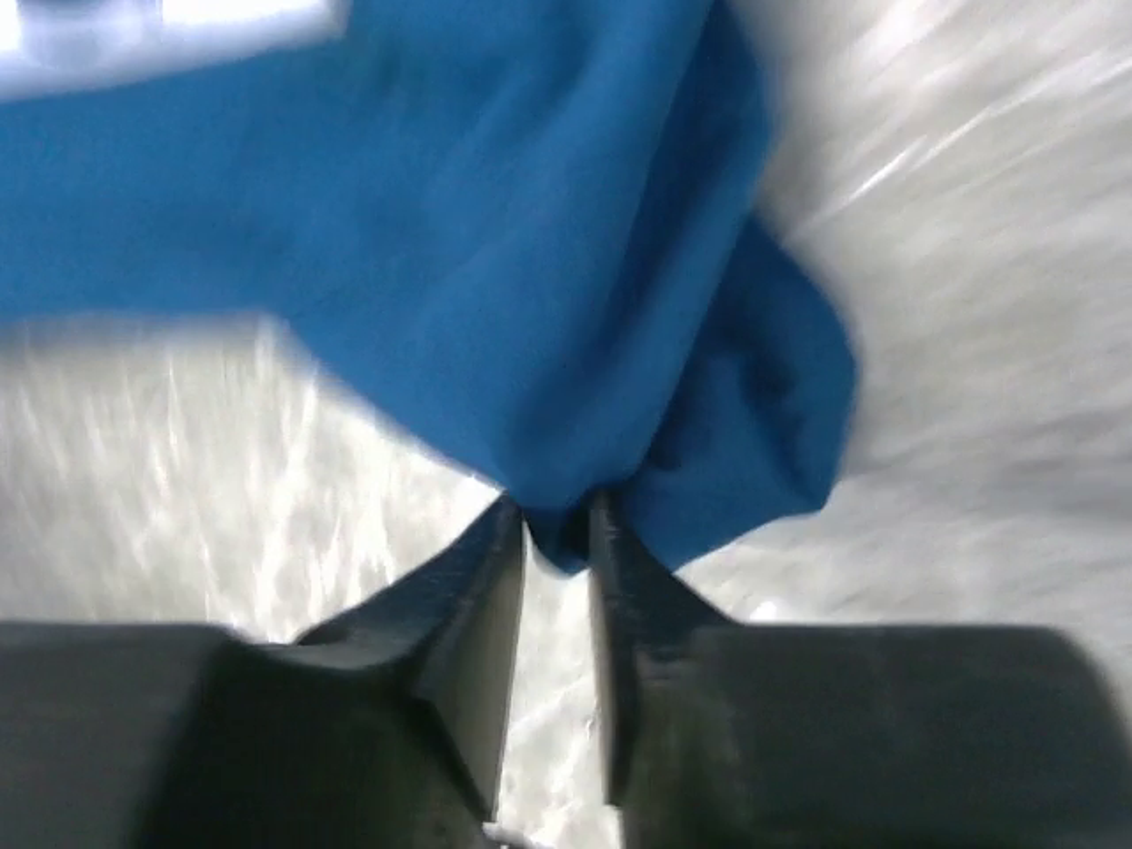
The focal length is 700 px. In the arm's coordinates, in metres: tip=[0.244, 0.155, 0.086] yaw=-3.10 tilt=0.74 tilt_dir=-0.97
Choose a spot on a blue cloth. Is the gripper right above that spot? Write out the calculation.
Blue cloth: at (485, 202)
Where the gripper would land: (560, 504)
Error right in the picture ≈ -0.041 m
Error up in the picture ≈ 0.065 m
Picture right, in the arm's axes = (cos(yaw), sin(yaw)) = (cos(-3.10), sin(-3.10)) = (-0.999, -0.042)
Picture up, in the arm's axes = (-sin(yaw), cos(yaw)) = (0.042, -0.999)
Move = error right × picture right + error up × picture up = -0.041 × (-0.999, -0.042) + 0.065 × (0.042, -0.999) = (0.044, -0.063) m
New position = tip + move = (0.244, 0.155) + (0.044, -0.063) = (0.288, 0.092) m
Distance to move = √(0.044² + (-0.063)²) = 0.077 m
Lined up (within 0.02 m)? 0.077 ≥ 0.02, so no
